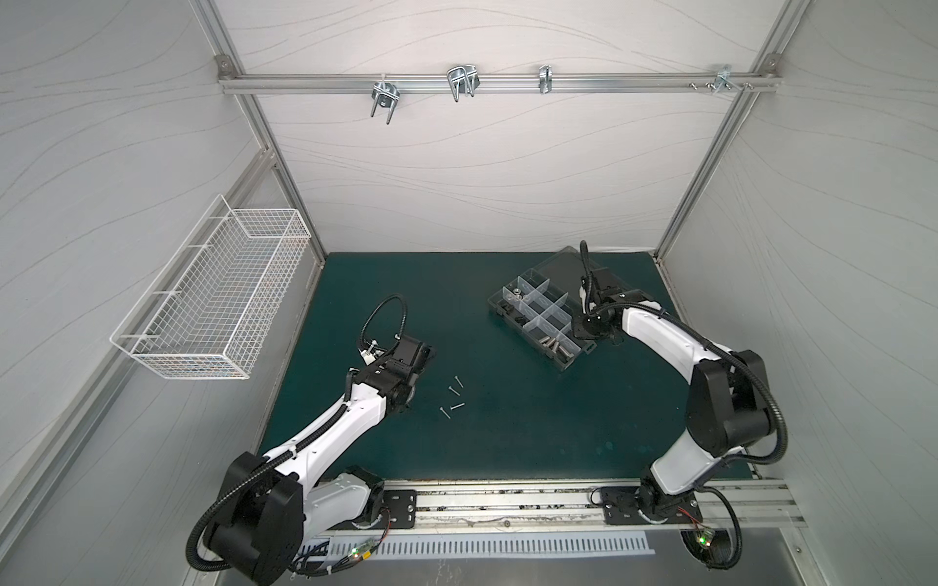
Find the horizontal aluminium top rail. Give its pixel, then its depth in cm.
(447, 82), 69.1 cm
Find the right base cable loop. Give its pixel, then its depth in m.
(713, 546), 0.733 m
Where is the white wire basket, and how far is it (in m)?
(212, 313), 0.697 m
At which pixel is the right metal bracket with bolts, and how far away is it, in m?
(724, 79), 0.786 m
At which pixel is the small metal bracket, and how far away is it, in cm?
(546, 85), 80.3 cm
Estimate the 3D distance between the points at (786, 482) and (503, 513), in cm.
62.8
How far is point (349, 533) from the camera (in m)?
0.722
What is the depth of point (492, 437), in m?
0.847
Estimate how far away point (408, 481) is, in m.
0.794
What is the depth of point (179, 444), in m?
0.668
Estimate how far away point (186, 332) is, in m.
0.652
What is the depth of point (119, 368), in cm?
53.1
